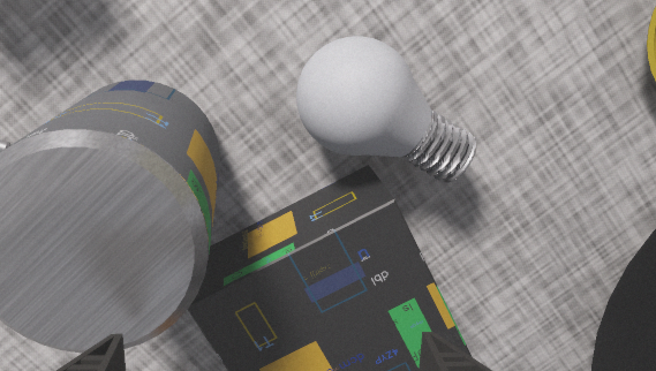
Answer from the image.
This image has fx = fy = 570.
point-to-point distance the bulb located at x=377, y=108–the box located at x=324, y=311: 91 mm
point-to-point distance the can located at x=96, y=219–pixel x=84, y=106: 51 mm
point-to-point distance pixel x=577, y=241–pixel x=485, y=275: 52 mm
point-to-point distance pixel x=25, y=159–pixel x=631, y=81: 276 mm
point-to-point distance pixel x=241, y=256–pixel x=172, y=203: 98 mm
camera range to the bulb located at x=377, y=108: 224 mm
